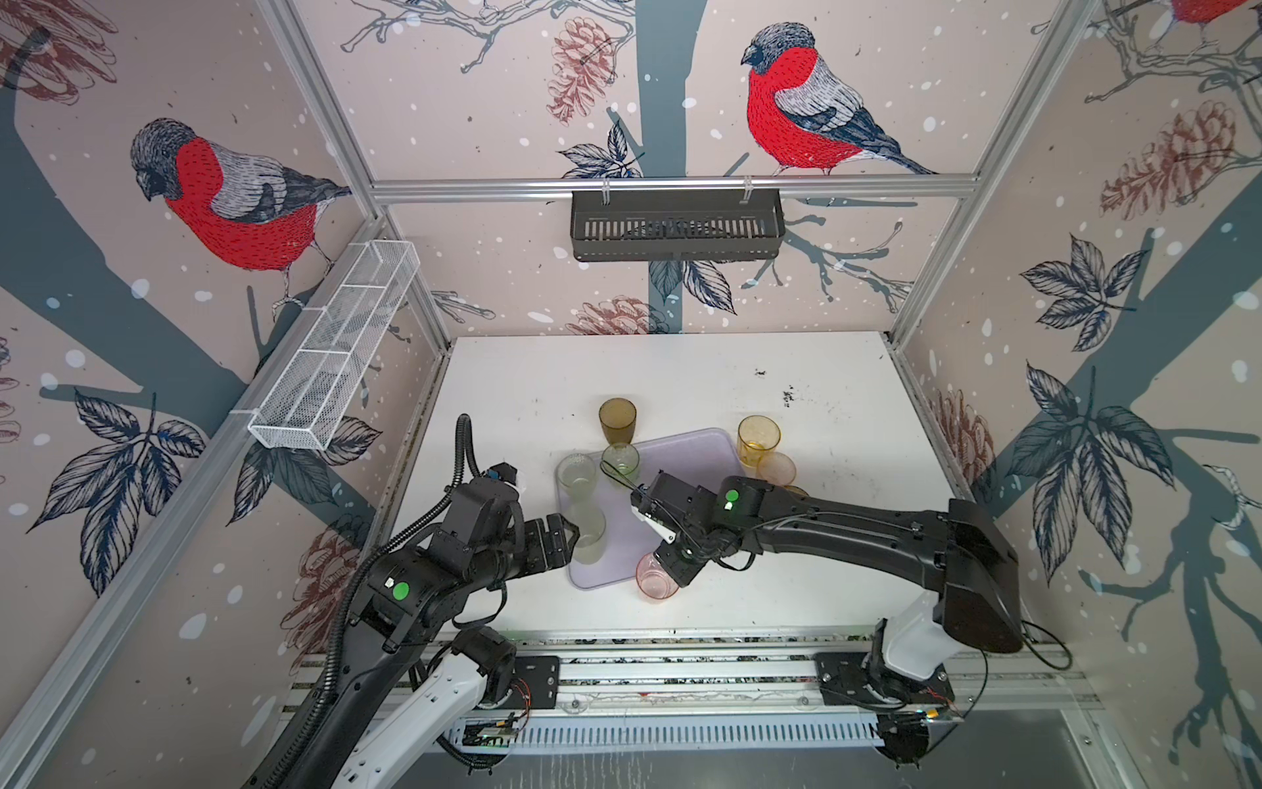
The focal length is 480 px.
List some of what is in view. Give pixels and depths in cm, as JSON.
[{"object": "pale green textured glass", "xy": [578, 473], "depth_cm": 93.0}, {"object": "white wire mesh shelf", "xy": [315, 388], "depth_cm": 73.6}]
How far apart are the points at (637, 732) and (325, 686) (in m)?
0.47
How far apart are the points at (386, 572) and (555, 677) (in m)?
0.42
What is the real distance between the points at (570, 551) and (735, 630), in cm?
37.2
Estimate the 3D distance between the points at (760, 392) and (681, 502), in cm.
58.7
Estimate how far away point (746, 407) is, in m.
1.09
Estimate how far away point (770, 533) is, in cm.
51.5
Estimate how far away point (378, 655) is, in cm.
42.3
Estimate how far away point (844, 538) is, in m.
0.48
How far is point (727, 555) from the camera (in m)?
0.54
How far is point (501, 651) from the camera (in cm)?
65.7
